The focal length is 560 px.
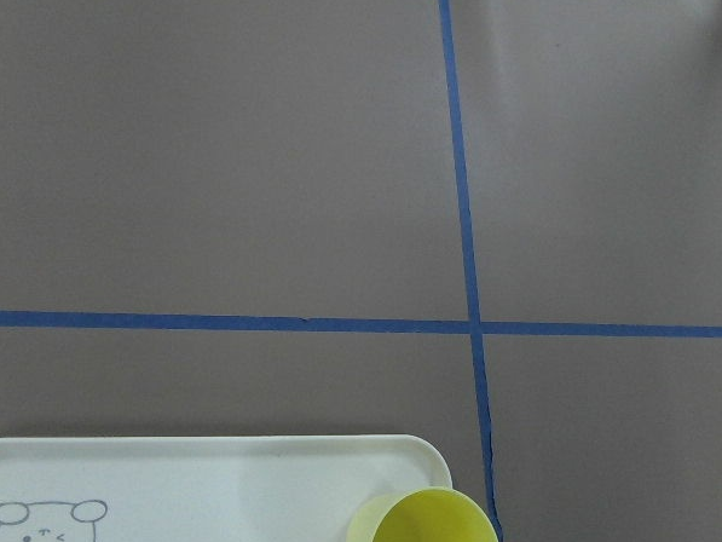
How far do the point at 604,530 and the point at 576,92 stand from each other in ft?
1.26

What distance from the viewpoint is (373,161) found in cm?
45.3

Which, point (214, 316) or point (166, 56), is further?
point (166, 56)

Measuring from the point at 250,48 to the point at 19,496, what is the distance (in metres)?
0.35

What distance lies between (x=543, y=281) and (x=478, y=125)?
0.15 meters

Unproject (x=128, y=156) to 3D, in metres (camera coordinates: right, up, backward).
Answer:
(-0.164, 0.081, -0.400)

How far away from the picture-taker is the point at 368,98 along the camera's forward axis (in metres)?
0.47

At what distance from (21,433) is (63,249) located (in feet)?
0.38

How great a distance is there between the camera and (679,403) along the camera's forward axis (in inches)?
18.30

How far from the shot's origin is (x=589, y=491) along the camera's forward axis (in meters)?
0.42

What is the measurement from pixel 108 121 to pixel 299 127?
5.42 inches

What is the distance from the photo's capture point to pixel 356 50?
0.48 meters

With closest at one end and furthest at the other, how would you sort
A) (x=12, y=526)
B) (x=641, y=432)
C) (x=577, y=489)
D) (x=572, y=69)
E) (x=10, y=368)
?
(x=12, y=526)
(x=10, y=368)
(x=577, y=489)
(x=641, y=432)
(x=572, y=69)

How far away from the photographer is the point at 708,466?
0.45 meters

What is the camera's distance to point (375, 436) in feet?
1.24

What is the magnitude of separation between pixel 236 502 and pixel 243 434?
1.62 inches

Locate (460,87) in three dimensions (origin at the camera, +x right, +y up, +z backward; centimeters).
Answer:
(8.8, 16.2, -49.9)

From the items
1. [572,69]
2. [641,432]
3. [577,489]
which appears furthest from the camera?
[572,69]

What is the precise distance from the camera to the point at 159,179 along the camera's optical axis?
40.1cm

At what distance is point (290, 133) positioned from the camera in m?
0.44

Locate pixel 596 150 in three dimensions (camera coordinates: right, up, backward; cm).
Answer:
(21.9, 11.2, -52.2)

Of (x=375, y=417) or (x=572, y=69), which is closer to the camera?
(x=375, y=417)

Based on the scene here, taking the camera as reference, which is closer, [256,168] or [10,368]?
[10,368]
